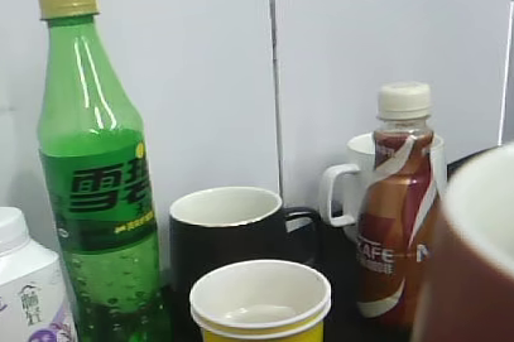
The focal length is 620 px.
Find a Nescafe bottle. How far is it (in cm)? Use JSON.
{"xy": [400, 202], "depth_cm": 40.1}
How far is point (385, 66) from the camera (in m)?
0.650
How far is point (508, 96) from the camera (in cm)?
84.1
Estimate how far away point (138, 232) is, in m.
0.367
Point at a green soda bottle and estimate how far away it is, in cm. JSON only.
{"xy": [90, 129], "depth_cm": 34.2}
